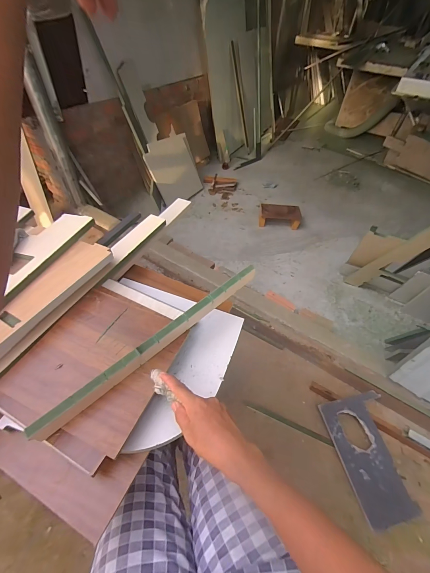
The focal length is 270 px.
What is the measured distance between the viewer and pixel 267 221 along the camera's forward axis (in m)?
2.074

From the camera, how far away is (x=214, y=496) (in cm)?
46.7

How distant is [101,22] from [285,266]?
71.20 inches

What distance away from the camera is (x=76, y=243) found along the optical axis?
606mm

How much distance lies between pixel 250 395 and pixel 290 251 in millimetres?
1173

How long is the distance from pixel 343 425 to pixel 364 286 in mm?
996

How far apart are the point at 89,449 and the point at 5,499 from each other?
767 mm

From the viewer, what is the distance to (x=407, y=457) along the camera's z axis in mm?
968

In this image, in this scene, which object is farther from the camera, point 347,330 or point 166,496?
point 347,330

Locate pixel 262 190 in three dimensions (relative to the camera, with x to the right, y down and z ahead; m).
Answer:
(0.447, -0.896, 2.501)

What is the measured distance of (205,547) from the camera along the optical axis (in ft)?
1.363

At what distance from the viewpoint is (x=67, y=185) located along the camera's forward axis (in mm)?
1678

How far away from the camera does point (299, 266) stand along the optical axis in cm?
184.2

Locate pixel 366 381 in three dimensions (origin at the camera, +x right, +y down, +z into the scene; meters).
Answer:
(0.644, 0.406, 1.141)

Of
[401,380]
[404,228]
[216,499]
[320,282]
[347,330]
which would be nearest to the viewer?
[216,499]

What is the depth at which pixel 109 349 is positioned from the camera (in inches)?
19.58

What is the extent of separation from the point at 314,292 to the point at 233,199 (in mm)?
1157

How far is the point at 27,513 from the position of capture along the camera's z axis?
821 mm

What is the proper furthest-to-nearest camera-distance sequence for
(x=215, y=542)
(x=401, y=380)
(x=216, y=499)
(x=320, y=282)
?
(x=320, y=282), (x=401, y=380), (x=216, y=499), (x=215, y=542)

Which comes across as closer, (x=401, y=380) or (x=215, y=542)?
(x=215, y=542)

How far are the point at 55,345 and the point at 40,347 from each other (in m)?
0.027

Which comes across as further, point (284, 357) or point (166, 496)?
point (284, 357)

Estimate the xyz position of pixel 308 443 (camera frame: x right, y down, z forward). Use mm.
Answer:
(341, 571, 975)
